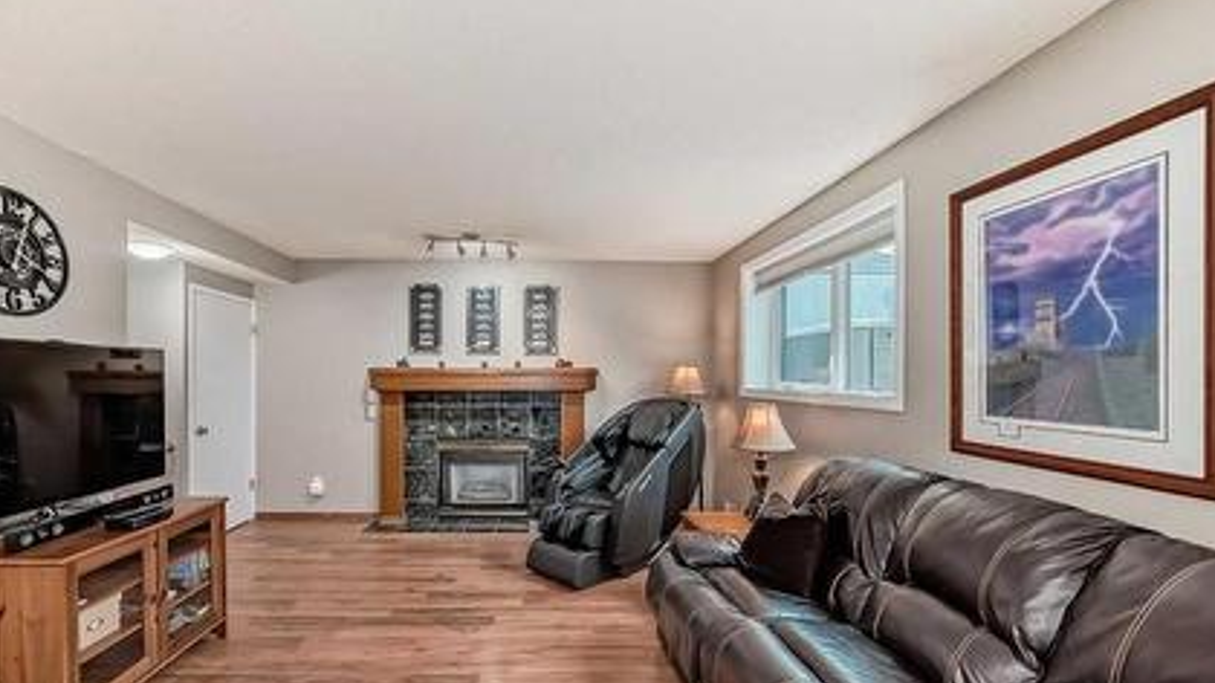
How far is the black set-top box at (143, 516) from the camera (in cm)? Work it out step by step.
Edge pixels: (105, 529), (174, 507)
True span ≈ 28.7 cm
Span in pixels = sqrt((174 - 105)^2 + (529 - 507)^2) = 72 px
Focal length ≈ 640 px
Depth = focal length * true span / span in pixels = 640 * 28.7 / 72 = 255.1 cm
